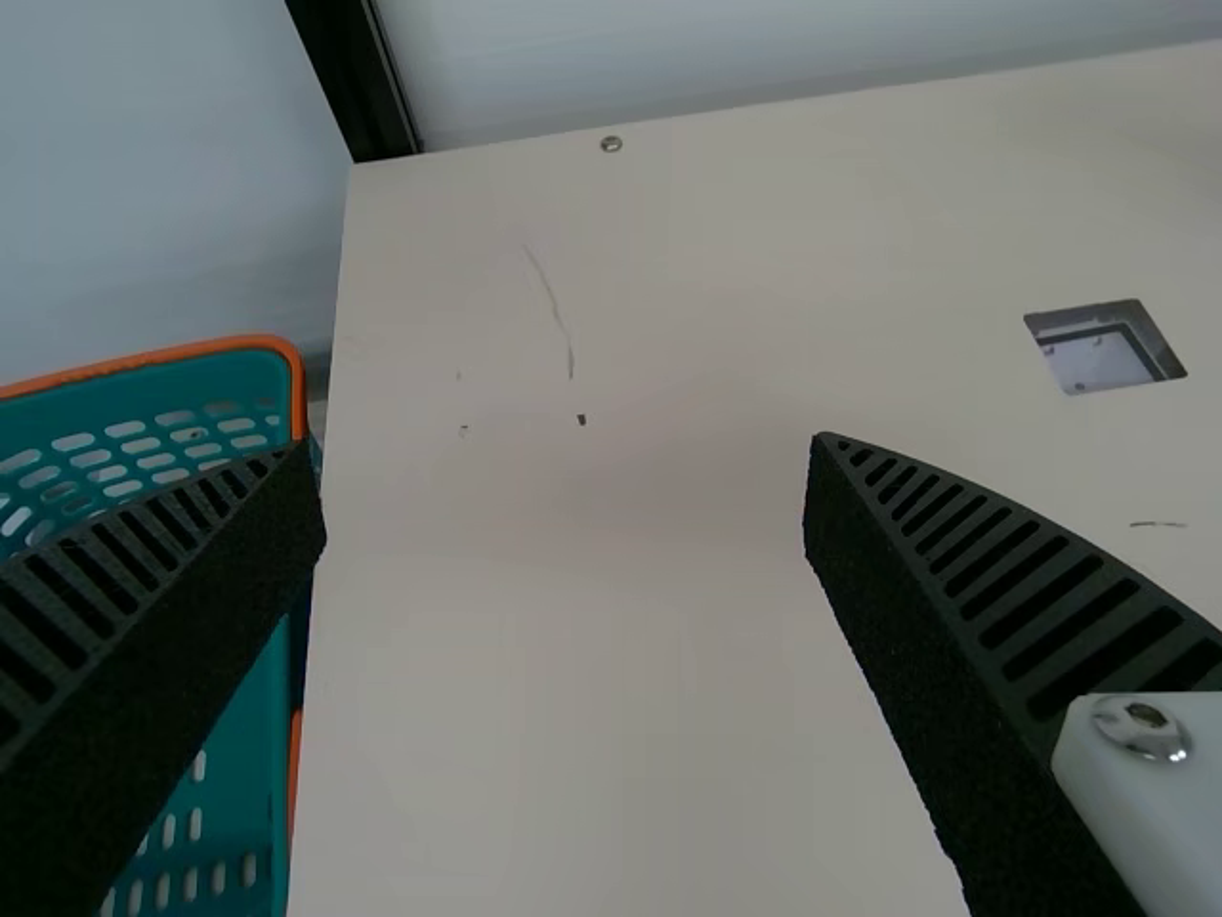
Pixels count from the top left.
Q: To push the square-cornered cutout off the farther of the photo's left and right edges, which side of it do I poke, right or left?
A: Right.
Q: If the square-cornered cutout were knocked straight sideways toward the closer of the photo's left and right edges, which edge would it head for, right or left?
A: Right.
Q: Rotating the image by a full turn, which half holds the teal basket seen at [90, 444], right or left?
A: Left.
